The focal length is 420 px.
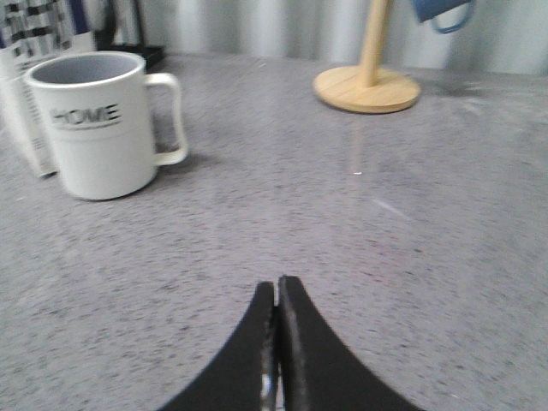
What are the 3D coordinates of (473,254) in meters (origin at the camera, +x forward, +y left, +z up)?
(0.279, -0.129, -0.038)

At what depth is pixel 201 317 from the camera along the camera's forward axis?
0.237 metres

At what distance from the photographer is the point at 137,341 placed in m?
0.224

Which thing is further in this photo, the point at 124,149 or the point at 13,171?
the point at 13,171

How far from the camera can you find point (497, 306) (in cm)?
24.2

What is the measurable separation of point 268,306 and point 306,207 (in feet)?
0.753

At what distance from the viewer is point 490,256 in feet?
0.909

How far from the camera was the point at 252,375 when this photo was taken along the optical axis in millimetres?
71

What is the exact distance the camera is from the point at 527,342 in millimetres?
221

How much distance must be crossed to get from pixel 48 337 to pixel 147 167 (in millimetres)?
155

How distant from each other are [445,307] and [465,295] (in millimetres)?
17

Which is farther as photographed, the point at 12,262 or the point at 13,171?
the point at 13,171

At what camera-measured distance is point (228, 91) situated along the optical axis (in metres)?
0.543

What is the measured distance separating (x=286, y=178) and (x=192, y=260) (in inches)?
4.77

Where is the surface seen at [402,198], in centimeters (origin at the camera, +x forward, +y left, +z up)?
(33.5, -10.0, -0.1)

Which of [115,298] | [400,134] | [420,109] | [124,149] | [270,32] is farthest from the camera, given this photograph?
[270,32]

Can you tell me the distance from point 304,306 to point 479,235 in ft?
0.788

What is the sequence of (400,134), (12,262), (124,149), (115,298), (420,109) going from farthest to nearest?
1. (420,109)
2. (400,134)
3. (124,149)
4. (12,262)
5. (115,298)

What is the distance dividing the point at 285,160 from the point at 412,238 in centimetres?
14.2

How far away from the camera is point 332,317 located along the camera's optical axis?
0.236m

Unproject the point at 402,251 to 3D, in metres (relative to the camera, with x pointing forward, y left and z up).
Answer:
(0.282, -0.084, -0.037)

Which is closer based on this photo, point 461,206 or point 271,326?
point 271,326

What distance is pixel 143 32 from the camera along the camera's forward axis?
0.580m
